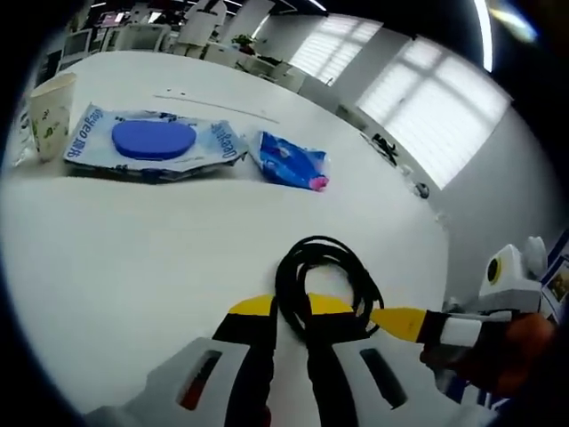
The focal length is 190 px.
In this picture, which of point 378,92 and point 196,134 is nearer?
point 196,134

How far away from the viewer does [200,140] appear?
199 mm

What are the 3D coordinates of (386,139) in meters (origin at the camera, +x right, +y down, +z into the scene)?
(1.291, -0.986, 2.171)

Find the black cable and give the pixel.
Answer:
(324, 285)

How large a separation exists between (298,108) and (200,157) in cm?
58.6

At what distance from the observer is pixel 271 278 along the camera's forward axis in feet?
0.490

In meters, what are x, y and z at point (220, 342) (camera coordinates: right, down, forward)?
(-0.026, 0.049, 0.055)

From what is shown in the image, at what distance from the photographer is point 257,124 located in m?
0.337

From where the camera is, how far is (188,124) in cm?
20.3

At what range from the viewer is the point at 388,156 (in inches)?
53.02

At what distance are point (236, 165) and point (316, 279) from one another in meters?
0.160

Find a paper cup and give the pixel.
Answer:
[49, 112]

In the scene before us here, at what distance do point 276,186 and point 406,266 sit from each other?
0.952 ft

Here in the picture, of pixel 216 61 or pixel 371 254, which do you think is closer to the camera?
pixel 371 254

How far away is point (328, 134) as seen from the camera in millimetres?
595

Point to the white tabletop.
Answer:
(132, 266)

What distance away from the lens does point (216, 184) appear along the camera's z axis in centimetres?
18.2

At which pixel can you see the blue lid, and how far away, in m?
(151, 141), 0.146 m

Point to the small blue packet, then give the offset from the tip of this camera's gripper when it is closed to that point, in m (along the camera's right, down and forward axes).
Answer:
(292,162), offset (0.006, -0.124, 0.146)

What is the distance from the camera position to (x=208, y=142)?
19.9 centimetres

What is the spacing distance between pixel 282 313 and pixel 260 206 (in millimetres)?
110

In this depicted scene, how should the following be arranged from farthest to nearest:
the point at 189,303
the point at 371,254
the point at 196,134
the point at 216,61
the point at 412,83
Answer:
the point at 216,61
the point at 412,83
the point at 371,254
the point at 196,134
the point at 189,303
